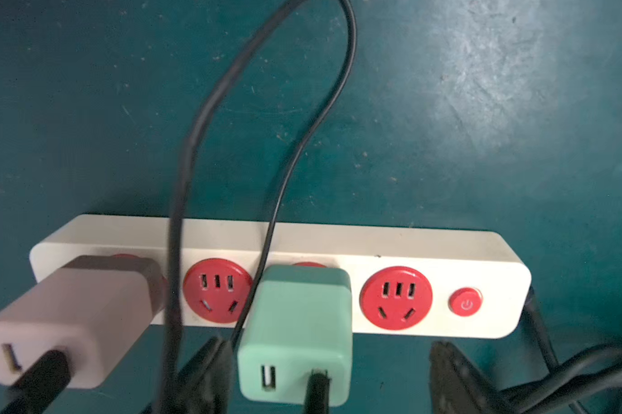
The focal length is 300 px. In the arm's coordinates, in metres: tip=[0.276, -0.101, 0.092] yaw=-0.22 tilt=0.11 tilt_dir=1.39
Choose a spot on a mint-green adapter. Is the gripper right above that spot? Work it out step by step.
Mint-green adapter: at (296, 325)
Where the gripper would land: (333, 328)
Offset right in the image ≈ -0.012 m
Offset up in the image ≈ -0.001 m
Image right, in the arm's axes = (cos(yaw), sin(yaw)) = (cos(-0.22), sin(-0.22)) = (0.976, -0.218)
Image up, in the arm's axes = (-sin(yaw), cos(yaw)) = (0.218, 0.976)
Move = offset right × image right + offset up × image up = -0.012 × (0.976, -0.218) + (-0.001) × (0.218, 0.976) = (-0.012, 0.002) m
Goal = tip + move = (0.276, -0.101) + (-0.012, 0.002) = (0.264, -0.099) m
Distance to move = √((-0.012)² + 0.002²) = 0.012 m
Lined up (within 0.02 m)? 0.012 < 0.02, so yes
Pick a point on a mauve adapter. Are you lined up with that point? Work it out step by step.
Mauve adapter: at (75, 321)
Where the gripper would land: (333, 328)
Offset right in the image ≈ -0.088 m
Offset up in the image ≈ 0.004 m
Image right, in the arm's axes = (cos(yaw), sin(yaw)) = (cos(-0.22), sin(-0.22)) = (0.976, -0.218)
Image up, in the arm's axes = (-sin(yaw), cos(yaw)) = (0.218, 0.976)
Move = offset right × image right + offset up × image up = -0.088 × (0.976, -0.218) + 0.004 × (0.218, 0.976) = (-0.085, 0.023) m
Goal = tip + move = (0.276, -0.101) + (-0.085, 0.023) = (0.191, -0.078) m
Distance to move = √((-0.085)² + 0.023²) = 0.088 m
Lined up (within 0.02 m)? 0.088 ≥ 0.02, so no
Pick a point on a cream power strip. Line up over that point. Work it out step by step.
Cream power strip: at (420, 250)
Where the gripper would land: (333, 328)
Offset right in the image ≈ 0.044 m
Offset up in the image ≈ -0.001 m
Image right, in the arm's axes = (cos(yaw), sin(yaw)) = (cos(-0.22), sin(-0.22)) = (0.976, -0.218)
Image up, in the arm's axes = (-sin(yaw), cos(yaw)) = (0.218, 0.976)
Move = offset right × image right + offset up × image up = 0.044 × (0.976, -0.218) + (-0.001) × (0.218, 0.976) = (0.043, -0.011) m
Goal = tip + move = (0.276, -0.101) + (0.043, -0.011) = (0.319, -0.112) m
Distance to move = √(0.043² + (-0.011)²) = 0.044 m
Lined up before the move (within 0.02 m)? 0.044 ≥ 0.02, so no
